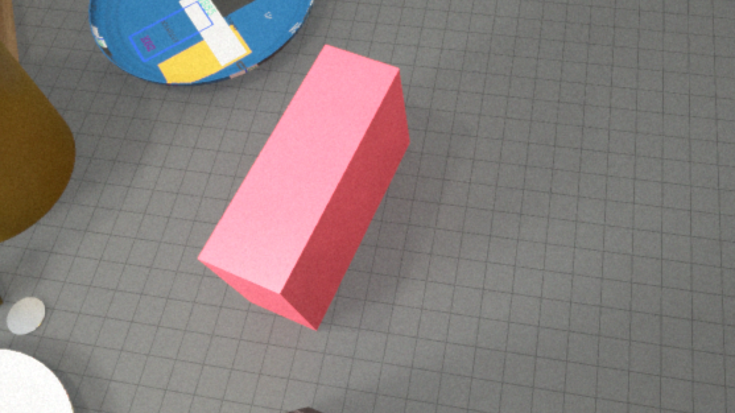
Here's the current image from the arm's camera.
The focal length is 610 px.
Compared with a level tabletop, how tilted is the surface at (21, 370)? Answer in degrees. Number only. 21
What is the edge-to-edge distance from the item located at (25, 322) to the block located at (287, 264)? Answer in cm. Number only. 13.4
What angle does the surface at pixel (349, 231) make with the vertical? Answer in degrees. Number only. 0
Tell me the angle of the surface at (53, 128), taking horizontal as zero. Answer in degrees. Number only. 83
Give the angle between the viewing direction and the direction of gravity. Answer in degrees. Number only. 25
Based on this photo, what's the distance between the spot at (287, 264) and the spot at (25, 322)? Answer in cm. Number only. 21.0
